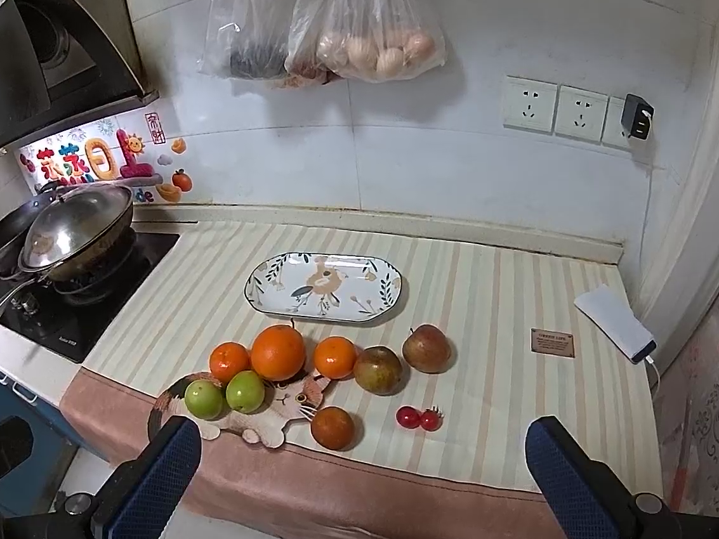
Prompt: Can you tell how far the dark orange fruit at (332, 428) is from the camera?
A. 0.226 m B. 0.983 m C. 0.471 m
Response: C

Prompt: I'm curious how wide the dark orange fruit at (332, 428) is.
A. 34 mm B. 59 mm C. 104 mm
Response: B

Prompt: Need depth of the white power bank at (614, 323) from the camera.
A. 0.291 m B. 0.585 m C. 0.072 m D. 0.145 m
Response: B

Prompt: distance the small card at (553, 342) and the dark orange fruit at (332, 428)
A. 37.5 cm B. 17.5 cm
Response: A

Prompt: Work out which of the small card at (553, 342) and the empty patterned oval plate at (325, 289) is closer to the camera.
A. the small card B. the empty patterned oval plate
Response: A

